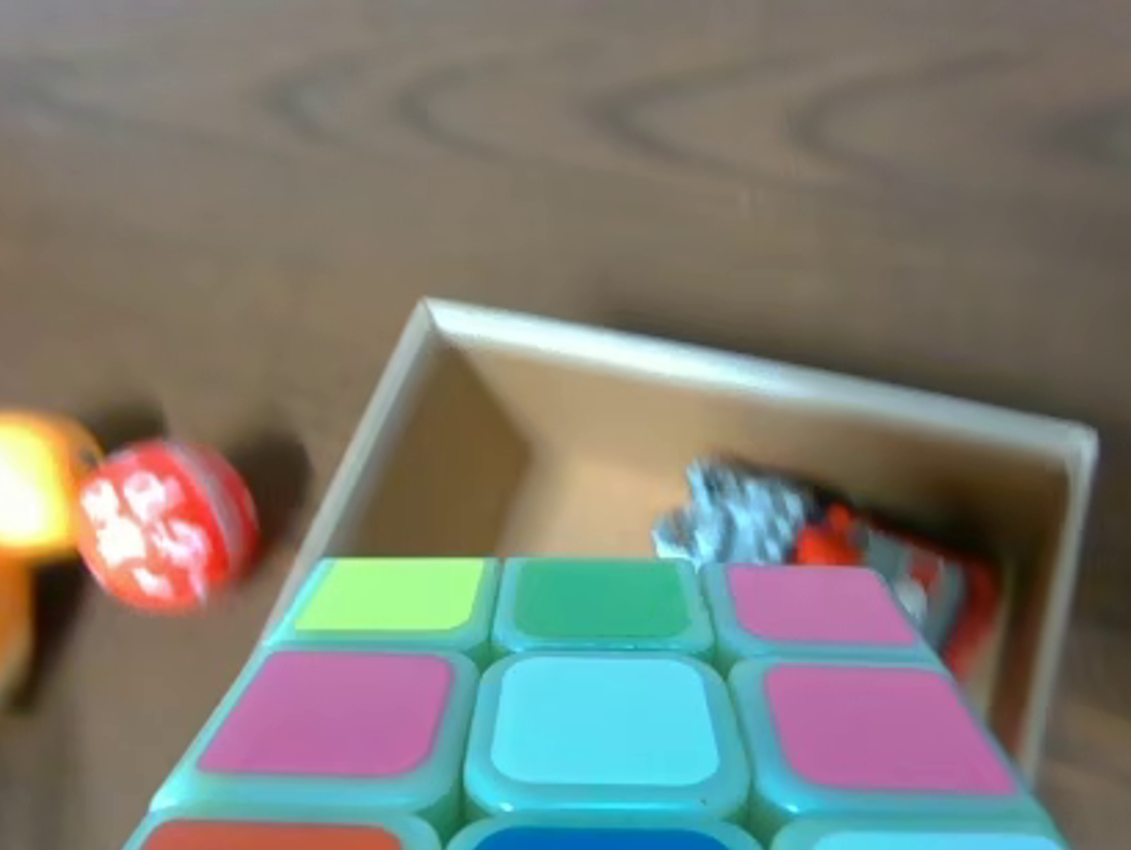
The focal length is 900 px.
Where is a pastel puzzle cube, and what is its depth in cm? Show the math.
Position in the image: (608, 727)
Edge pixels: (473, 731), (741, 737)
Span in pixels = √((741 - 473)² + (737 - 731)²) = 268 px
Real span ≈ 2.3 cm
Depth = focal length × real span / span in pixels = 900 × 2.3 / 268 = 7.7 cm
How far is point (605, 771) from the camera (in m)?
0.072
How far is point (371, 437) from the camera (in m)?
0.255
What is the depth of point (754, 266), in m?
0.362
